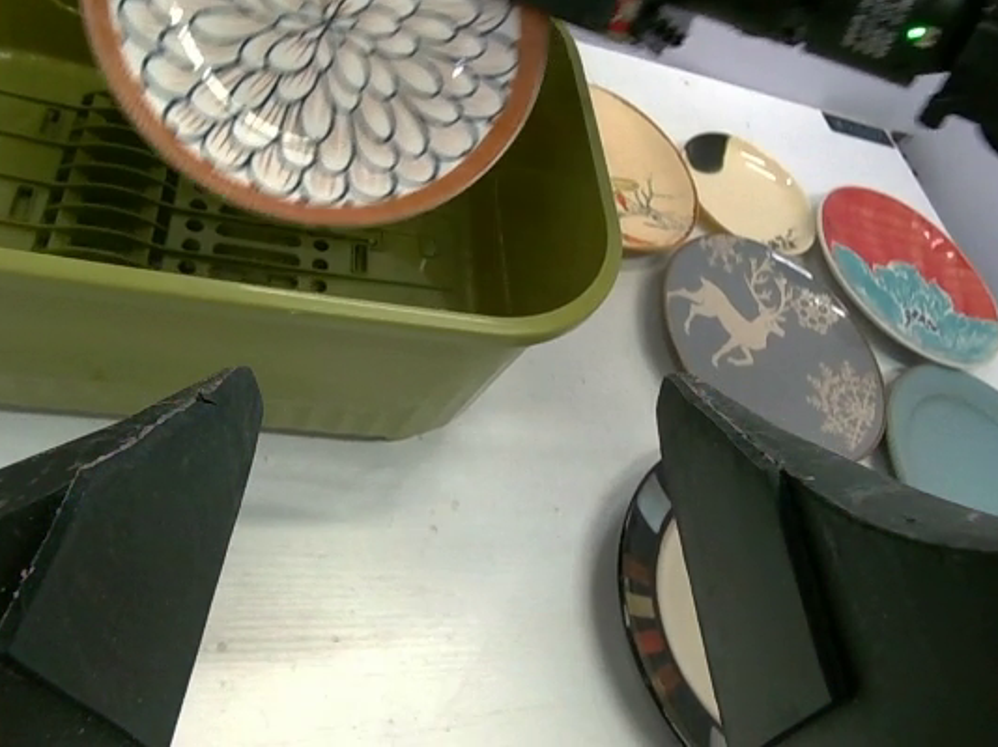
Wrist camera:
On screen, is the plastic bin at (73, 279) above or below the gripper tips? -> Above
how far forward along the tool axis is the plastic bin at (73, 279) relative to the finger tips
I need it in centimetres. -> Approx. 7.8 centimetres
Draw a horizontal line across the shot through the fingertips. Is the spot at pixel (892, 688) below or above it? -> Below
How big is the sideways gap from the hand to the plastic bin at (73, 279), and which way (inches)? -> 5.2 inches left
